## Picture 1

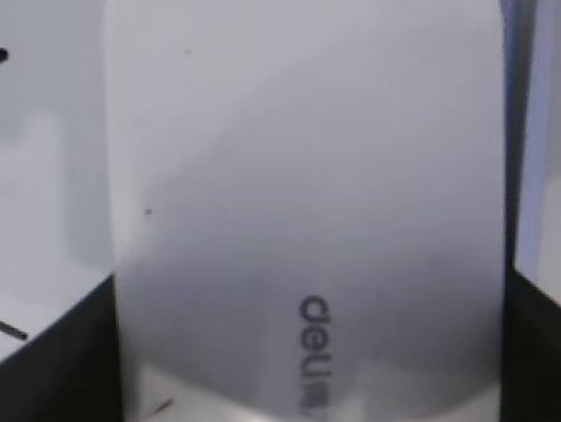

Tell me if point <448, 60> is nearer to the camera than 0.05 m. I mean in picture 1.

nope

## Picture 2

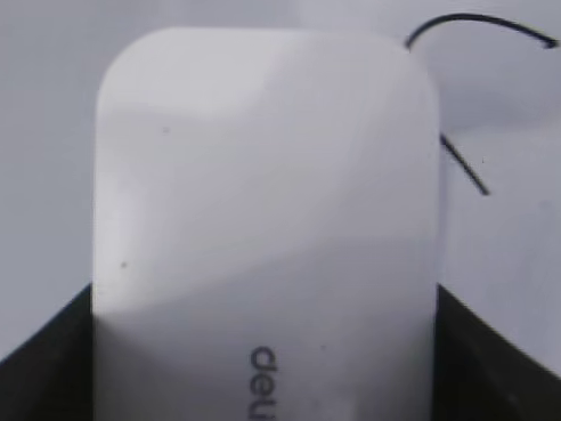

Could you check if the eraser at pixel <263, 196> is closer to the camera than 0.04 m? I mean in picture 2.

nope

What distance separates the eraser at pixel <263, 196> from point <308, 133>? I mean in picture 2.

0.013 m

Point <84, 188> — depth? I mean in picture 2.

0.193 m

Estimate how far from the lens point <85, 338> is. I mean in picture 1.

0.091 m

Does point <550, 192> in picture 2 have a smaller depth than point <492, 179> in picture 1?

nope

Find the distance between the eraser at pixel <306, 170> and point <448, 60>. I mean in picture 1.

0.028 m

